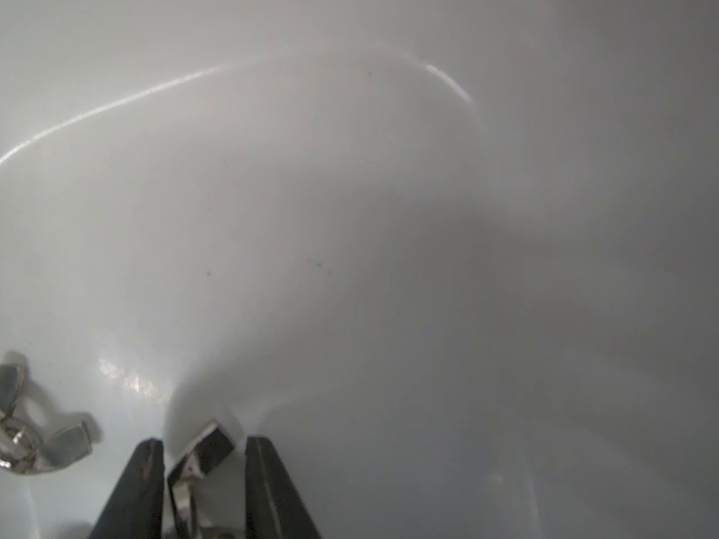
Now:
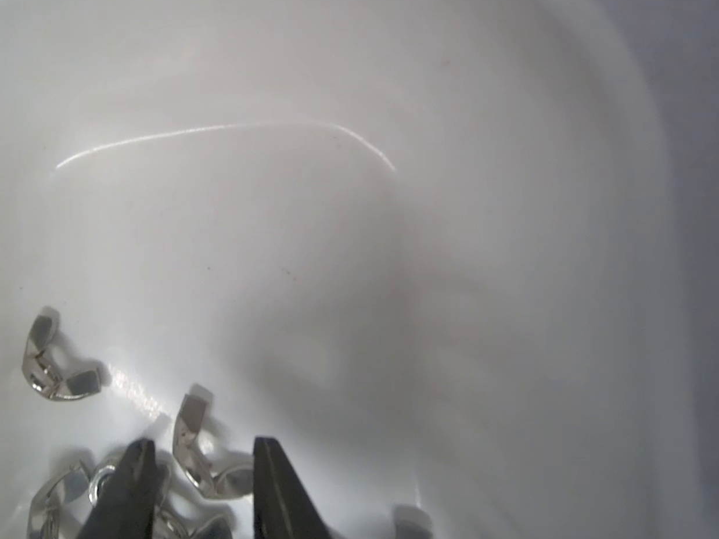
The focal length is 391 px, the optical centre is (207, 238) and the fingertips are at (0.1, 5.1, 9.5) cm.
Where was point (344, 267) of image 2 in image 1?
[390, 243]
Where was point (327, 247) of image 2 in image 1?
[364, 219]
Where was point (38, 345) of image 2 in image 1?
[1, 406]
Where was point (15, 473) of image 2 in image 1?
out of view
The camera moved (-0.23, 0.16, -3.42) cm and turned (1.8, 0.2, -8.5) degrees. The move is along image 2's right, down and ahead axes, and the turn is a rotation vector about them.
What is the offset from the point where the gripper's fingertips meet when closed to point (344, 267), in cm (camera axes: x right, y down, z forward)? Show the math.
Match in image 1: (390, 243)
Lens distortion: small
Corrected for the turn = (390, 243) rotated by (-1.8, -0.2, 8.5) degrees = (385, 282)
Parallax in x = 385 - 344 = 41 px
Pixels from centre = 385 - 207 = 178 px
Depth = (focal length × move right - pixels from centre × move ahead) / parallax = (391 × (-0.23) - 178 × (-3.42)) / 41 = (-89.93 - (-608.76)) / 41 = 518.83 / 41 = 12.7 cm
Right of the camera = (x - centre x) × depth / focal length = (344 - 207) × 12.7 / 391 = 4.4 cm
Down from the camera = (y - centre y) × depth / focal length = (267 - 238) × 12.7 / 391 = 0.9 cm
Offset = (right, down, depth) - fingertips = (4.4, 0.9, 12.7) - (0.1, 5.1, 9.5) = (4.3, -4.2, 3.2) cm
Between the fingers? no
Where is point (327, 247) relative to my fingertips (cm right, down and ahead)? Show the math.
Match in image 1: (364, 219)
Lens distortion: small
Corrected for the turn = (364, 219) rotated by (-1.8, -0.2, 8.5) degrees = (363, 255)
Parallax in x = 363 - 327 = 36 px
Pixels from centre = 363 - 207 = 156 px
Depth = (focal length × move right - pixels from centre × move ahead) / parallax = (391 × (-0.23) - 156 × (-3.42)) / 36 = (-89.93 - (-533.52)) / 36 = 443.59 / 36 = 12.3 cm
Right of the camera = (x - centre x) × depth / focal length = (327 - 207) × 12.3 / 391 = 3.8 cm
Down from the camera = (y - centre y) × depth / focal length = (247 - 238) × 12.3 / 391 = 0.3 cm
Offset = (right, down, depth) - fingertips = (3.8, 0.3, 12.3) - (0.1, 5.1, 9.5) = (3.7, -4.8, 2.8) cm
Between the fingers? no
